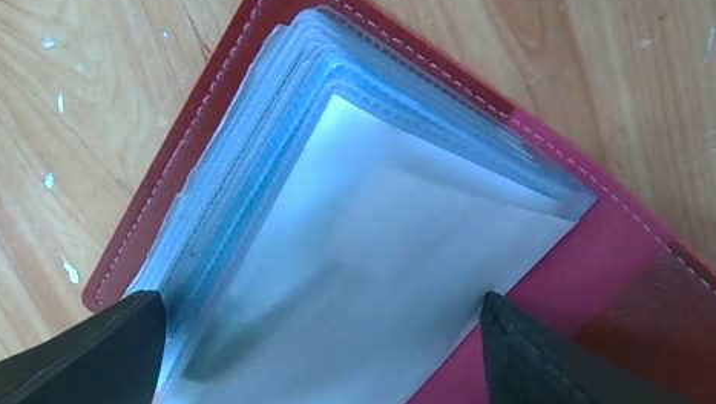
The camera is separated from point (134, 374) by 4.9 inches.
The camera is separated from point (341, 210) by 4.8 inches.
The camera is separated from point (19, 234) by 6.7 inches.
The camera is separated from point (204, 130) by 5.9 inches.
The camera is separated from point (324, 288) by 5.2 inches.
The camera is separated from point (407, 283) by 5.3 inches.
